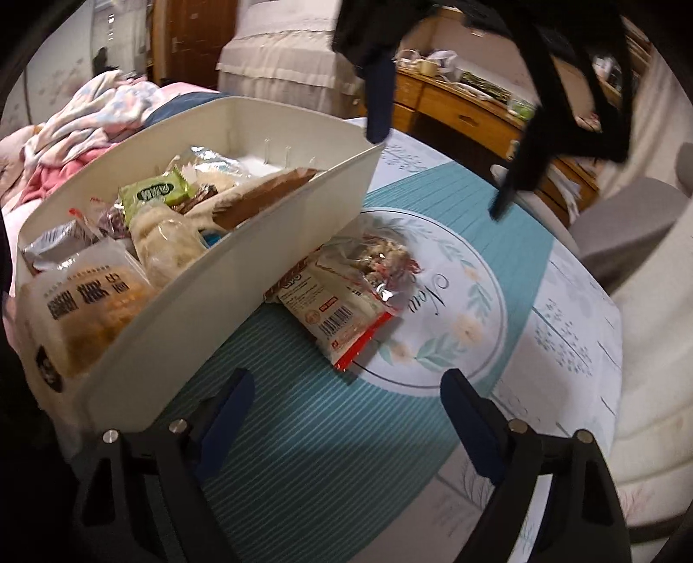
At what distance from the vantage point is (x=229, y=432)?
0.261 ft

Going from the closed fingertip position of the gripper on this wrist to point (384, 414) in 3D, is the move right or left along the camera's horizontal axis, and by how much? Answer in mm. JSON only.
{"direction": "right", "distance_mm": 24}

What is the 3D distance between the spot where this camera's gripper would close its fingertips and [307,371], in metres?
0.06

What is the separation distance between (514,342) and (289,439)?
213mm

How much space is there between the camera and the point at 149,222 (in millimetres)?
130

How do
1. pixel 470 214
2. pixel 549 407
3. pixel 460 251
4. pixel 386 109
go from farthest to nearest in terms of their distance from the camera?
pixel 470 214 > pixel 460 251 > pixel 549 407 > pixel 386 109

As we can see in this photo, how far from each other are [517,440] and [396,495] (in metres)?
0.12

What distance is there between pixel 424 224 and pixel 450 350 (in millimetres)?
151

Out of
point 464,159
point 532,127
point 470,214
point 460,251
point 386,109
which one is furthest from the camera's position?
point 464,159

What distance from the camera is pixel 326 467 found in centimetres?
14.1

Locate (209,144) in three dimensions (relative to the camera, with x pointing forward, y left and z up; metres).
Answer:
(0.276, 0.185, 0.206)

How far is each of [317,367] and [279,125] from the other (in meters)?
0.27

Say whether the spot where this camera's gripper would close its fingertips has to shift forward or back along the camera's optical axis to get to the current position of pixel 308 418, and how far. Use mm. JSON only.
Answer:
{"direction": "forward", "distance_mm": 28}

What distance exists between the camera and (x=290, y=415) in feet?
0.51

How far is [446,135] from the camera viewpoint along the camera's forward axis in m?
1.19

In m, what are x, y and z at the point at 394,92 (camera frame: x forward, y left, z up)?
(0.115, -0.027, 0.117)

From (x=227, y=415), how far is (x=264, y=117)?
32.1 centimetres

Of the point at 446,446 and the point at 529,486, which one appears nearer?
the point at 529,486

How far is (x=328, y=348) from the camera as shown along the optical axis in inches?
6.83

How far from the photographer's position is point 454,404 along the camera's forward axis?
9.4cm

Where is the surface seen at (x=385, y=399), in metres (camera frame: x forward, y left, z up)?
(0.172, -0.026, -0.070)

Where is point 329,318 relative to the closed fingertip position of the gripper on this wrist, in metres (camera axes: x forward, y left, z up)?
(0.054, 0.013, 0.023)

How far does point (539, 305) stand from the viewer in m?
0.25

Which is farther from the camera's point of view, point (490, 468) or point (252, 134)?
point (252, 134)

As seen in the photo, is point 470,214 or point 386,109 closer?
point 386,109

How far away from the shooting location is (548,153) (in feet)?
0.22

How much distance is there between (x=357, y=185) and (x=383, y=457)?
0.21 m
